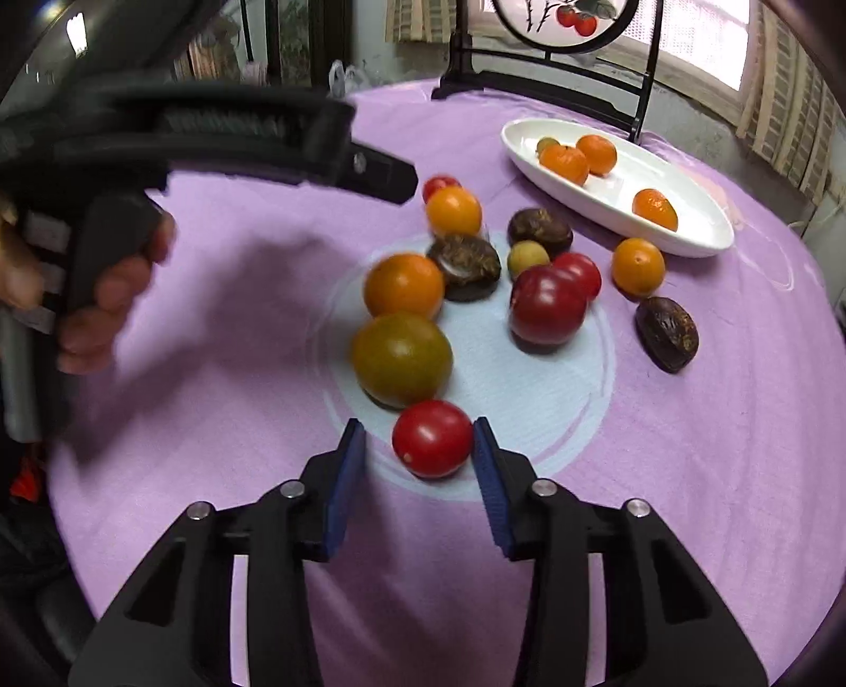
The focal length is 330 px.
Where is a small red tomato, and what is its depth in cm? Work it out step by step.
Location: (432, 437)
Edge pixels: (403, 410), (462, 465)
Size in pixels = √((462 − 403)² + (465 − 410)²) = 81 px
True size ≈ 2.8 cm
Depth = focal length × true size / size in pixels = 330 × 2.8 / 81 = 11.4 cm
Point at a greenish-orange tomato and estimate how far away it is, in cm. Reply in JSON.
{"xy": [402, 360], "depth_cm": 11.5}
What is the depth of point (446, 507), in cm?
11.1
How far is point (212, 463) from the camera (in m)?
0.117
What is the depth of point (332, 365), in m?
0.147
